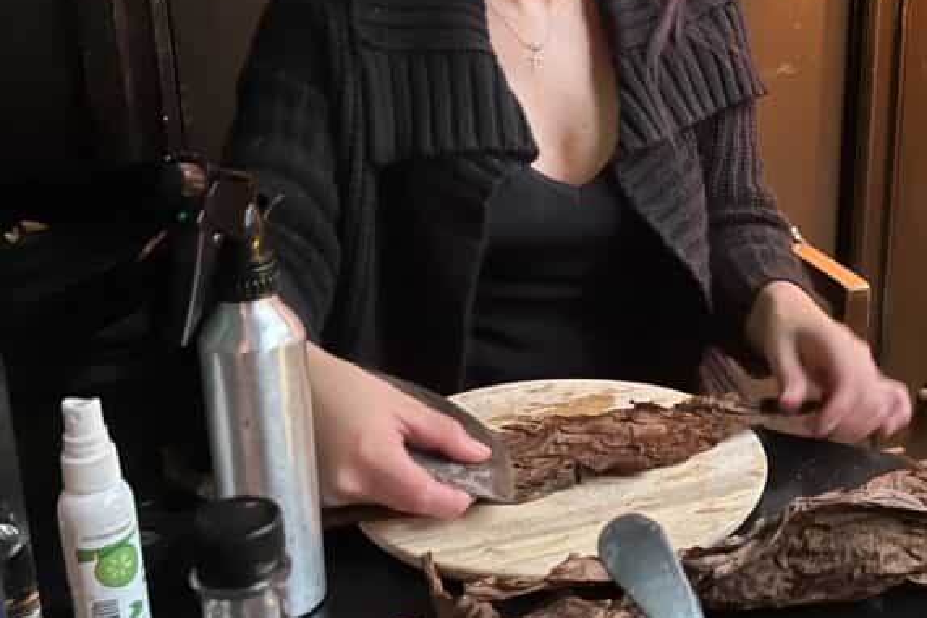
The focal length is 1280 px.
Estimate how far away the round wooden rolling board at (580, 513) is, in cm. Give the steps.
Edge pixels: (359, 523), (768, 467)
True size ≈ 28.4 cm
Apparent size = √((768 − 359)² + (523 − 467)²) = 413 px
Distance from the camera = focal length × true size / apparent size = 1280 × 28.4 / 413 = 88.0 cm
